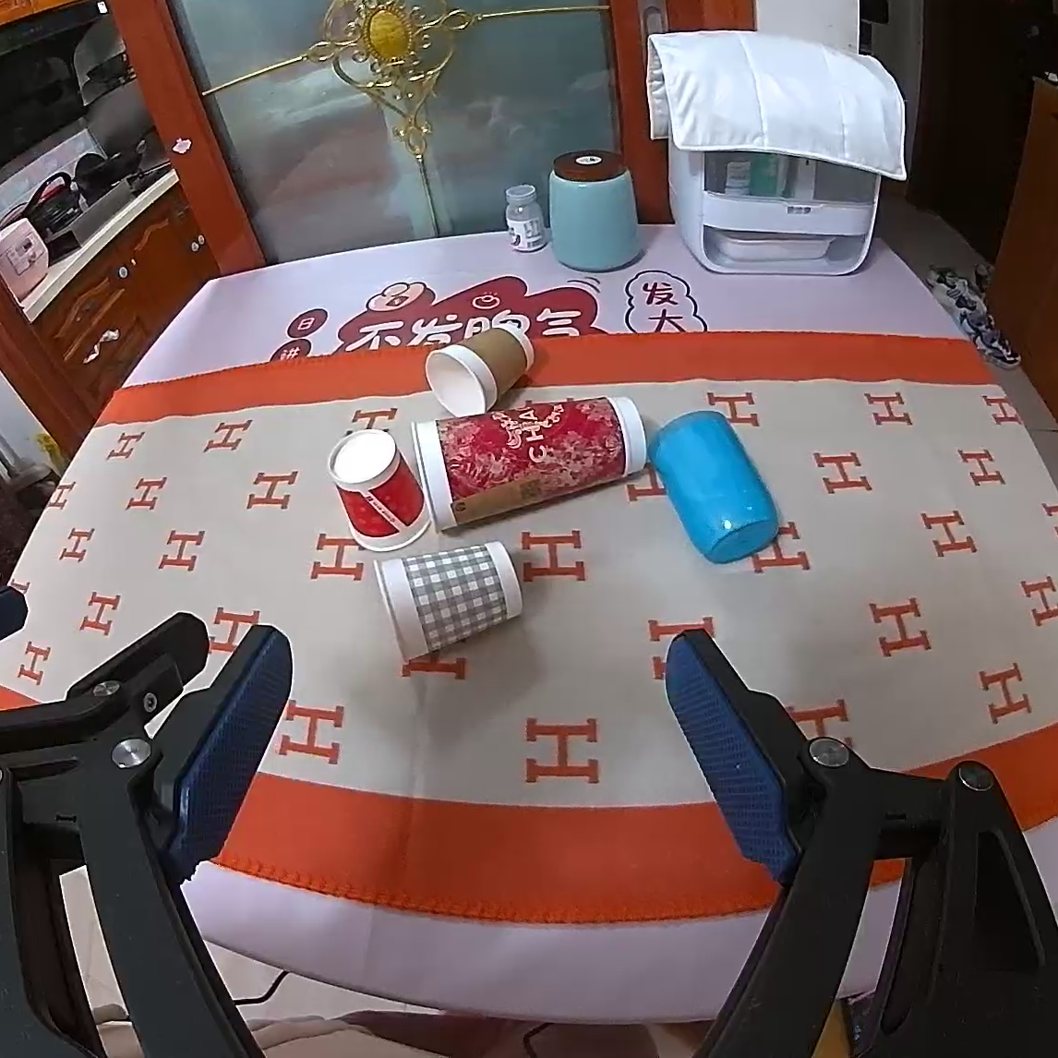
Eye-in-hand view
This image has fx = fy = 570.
An arrow in the image starts at the blue cup at (712, 486) and ends at the small red cup at (377, 489). Ignoring vertical movement, which way does it point, left or right?

left

Split the photo with one vertical cut so the blue cup at (712, 486) and the brown cup at (479, 366) land in different parts: is the brown cup at (479, 366) in the right or left part?

left

